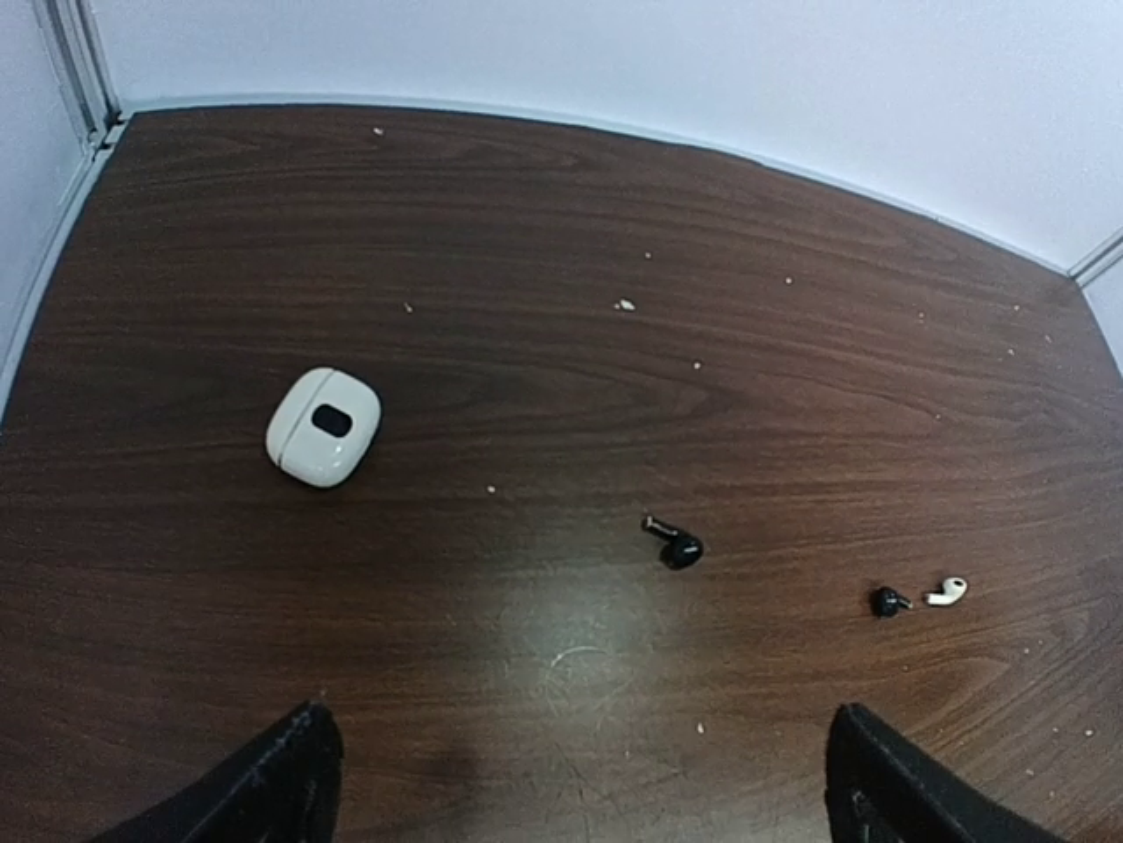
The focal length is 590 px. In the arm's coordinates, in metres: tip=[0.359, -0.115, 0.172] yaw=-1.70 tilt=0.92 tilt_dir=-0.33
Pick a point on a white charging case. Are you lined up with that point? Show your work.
White charging case: at (321, 431)
Spot straight below the gripper: (485, 726)
Gap right in the picture ≈ -0.083 m
Gap up in the picture ≈ 0.116 m
Picture right, in the arm's axes = (cos(yaw), sin(yaw)) = (cos(-1.70), sin(-1.70)) = (-0.129, -0.992)
Picture up, in the arm's axes = (-sin(yaw), cos(yaw)) = (0.992, -0.129)
Move = gap right × picture right + gap up × picture up = -0.083 × (-0.129, -0.992) + 0.116 × (0.992, -0.129) = (0.126, 0.067) m
Goal = tip + move = (0.359, -0.115) + (0.126, 0.067) = (0.485, -0.048) m
Distance to move = √(0.126² + 0.067²) = 0.143 m
Lined up (within 0.02 m)? 0.143 ≥ 0.02, so no
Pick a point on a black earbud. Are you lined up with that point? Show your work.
Black earbud: at (685, 548)
Spot straight below the gripper: (485, 726)
Gap right in the picture ≈ 0.091 m
Gap up in the picture ≈ 0.085 m
Picture right, in the arm's axes = (cos(yaw), sin(yaw)) = (cos(-1.70), sin(-1.70)) = (-0.129, -0.992)
Picture up, in the arm's axes = (-sin(yaw), cos(yaw)) = (0.992, -0.129)
Move = gap right × picture right + gap up × picture up = 0.091 × (-0.129, -0.992) + 0.085 × (0.992, -0.129) = (0.073, -0.101) m
Goal = tip + move = (0.359, -0.115) + (0.073, -0.101) = (0.432, -0.216) m
Distance to move = √(0.073² + (-0.101)²) = 0.125 m
Lined up (within 0.02 m)? 0.125 ≥ 0.02, so no
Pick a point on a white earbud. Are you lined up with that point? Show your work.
White earbud: at (953, 587)
Spot straight below the gripper: (485, 726)
Gap right in the picture ≈ 0.287 m
Gap up in the picture ≈ 0.068 m
Picture right, in the arm's axes = (cos(yaw), sin(yaw)) = (cos(-1.70), sin(-1.70)) = (-0.129, -0.992)
Picture up, in the arm's axes = (-sin(yaw), cos(yaw)) = (0.992, -0.129)
Move = gap right × picture right + gap up × picture up = 0.287 × (-0.129, -0.992) + 0.068 × (0.992, -0.129) = (0.030, -0.293) m
Goal = tip + move = (0.359, -0.115) + (0.030, -0.293) = (0.389, -0.408) m
Distance to move = √(0.030² + (-0.293)²) = 0.295 m
Lined up (within 0.02 m)? 0.295 ≥ 0.02, so no
